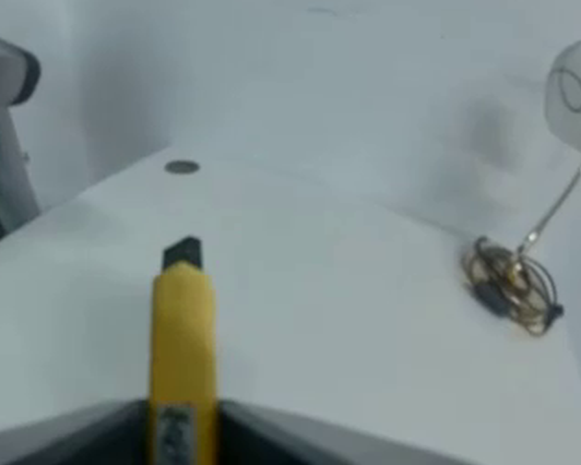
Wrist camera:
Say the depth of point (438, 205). 53.1 cm
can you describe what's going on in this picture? it's a slightly blurry close view of a mostly bare white surface with pale walls behind it. a yellow item with a dark tip is held upright by the gripper at the bottom, and a coiled cable sits over on the right. parts of some grey and white objects poke in at the left and right edges.
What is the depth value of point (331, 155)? 53.7 cm
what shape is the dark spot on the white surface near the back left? round, like a flat disc
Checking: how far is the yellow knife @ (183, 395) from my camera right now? 9.6 cm
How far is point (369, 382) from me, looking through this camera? 24.7 cm
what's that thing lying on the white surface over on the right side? it's a tangled bundle of thin brownish cable with some dark ends.
